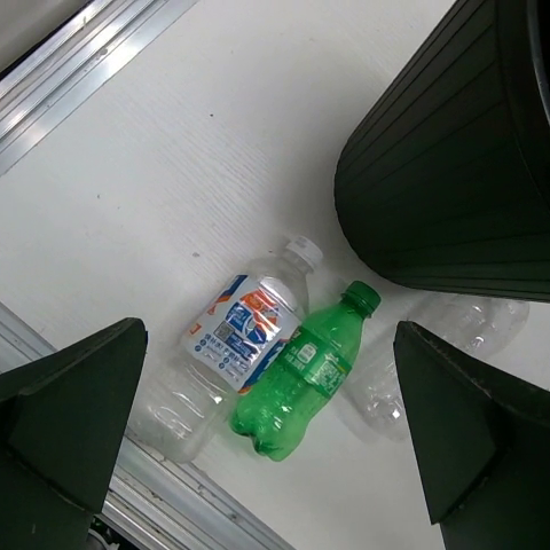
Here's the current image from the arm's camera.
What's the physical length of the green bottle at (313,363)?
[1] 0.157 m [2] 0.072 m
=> 1
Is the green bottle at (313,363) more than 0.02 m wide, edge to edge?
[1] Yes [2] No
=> 1
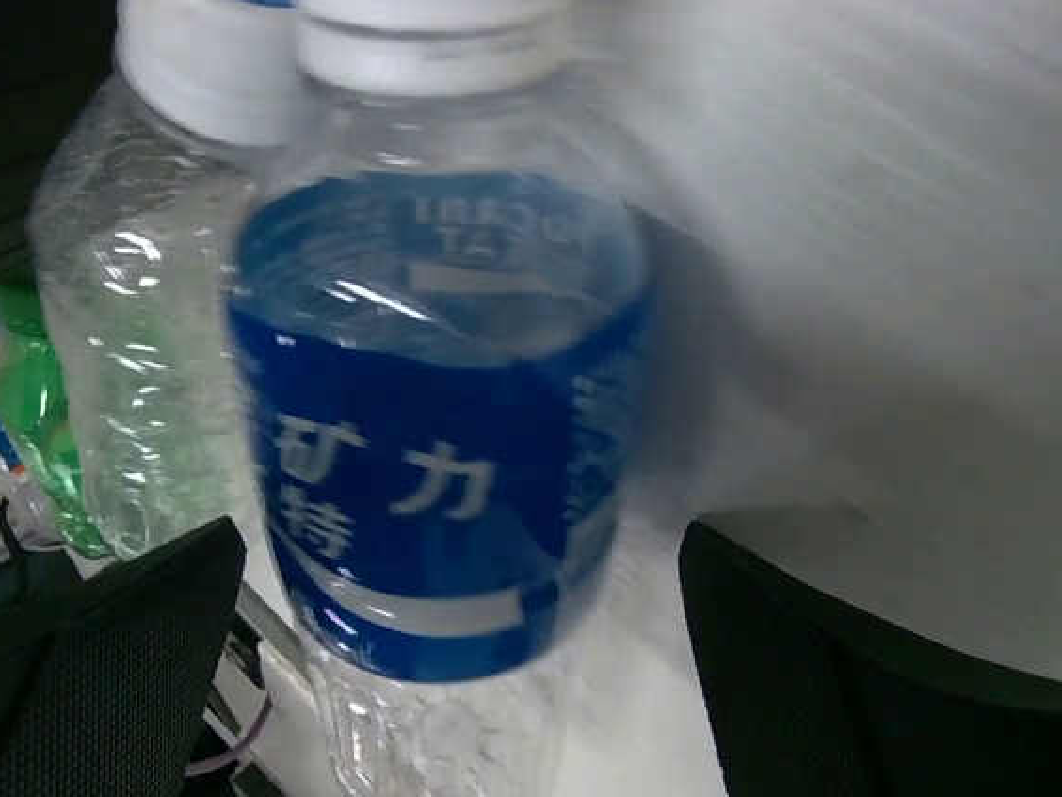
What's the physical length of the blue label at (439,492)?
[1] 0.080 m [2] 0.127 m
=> 1
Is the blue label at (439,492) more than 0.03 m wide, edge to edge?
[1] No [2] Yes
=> 2
